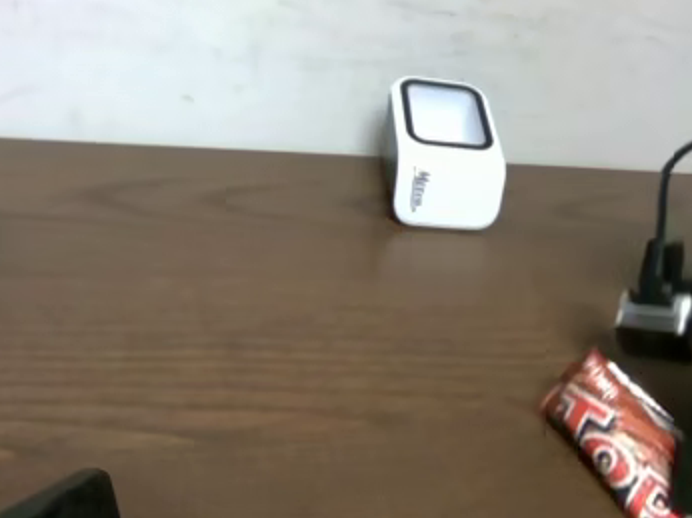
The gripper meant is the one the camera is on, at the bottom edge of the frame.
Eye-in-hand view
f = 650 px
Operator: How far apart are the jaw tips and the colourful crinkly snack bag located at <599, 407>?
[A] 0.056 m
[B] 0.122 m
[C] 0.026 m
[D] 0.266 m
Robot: [D] 0.266 m
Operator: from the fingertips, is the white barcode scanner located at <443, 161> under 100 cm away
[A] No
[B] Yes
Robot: [B] Yes
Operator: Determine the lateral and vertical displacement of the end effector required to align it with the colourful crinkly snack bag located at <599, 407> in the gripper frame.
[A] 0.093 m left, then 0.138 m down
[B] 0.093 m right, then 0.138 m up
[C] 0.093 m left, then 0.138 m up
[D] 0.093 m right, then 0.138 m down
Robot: [D] 0.093 m right, then 0.138 m down
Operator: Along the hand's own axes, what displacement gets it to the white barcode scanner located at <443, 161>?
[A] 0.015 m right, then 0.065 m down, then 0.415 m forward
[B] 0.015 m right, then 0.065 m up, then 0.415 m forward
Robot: [A] 0.015 m right, then 0.065 m down, then 0.415 m forward
